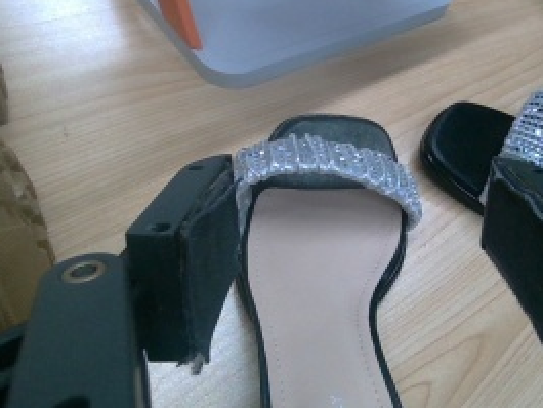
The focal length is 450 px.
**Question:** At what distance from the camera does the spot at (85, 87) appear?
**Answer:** Approx. 270 millimetres.

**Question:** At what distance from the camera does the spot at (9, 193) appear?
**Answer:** Approx. 156 millimetres.

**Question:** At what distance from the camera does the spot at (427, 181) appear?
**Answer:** Approx. 262 millimetres.

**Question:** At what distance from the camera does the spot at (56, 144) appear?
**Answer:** Approx. 246 millimetres.

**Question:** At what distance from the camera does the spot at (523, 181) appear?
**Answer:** Approx. 88 millimetres.

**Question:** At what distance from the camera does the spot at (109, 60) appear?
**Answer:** Approx. 284 millimetres.

